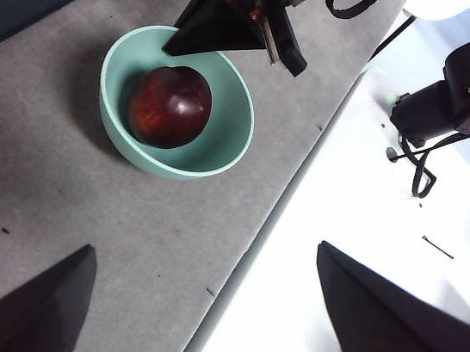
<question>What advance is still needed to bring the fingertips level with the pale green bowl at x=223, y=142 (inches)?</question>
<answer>8 in</answer>
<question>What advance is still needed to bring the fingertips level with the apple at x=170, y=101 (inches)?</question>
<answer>7 in</answer>
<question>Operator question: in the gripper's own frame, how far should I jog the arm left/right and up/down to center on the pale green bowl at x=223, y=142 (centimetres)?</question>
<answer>1 cm right, then 3 cm down</answer>
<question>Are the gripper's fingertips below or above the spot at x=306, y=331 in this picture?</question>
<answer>Above</answer>
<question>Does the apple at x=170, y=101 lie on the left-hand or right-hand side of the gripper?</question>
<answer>Left</answer>
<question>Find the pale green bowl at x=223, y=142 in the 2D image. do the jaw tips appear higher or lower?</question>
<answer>Lower</answer>
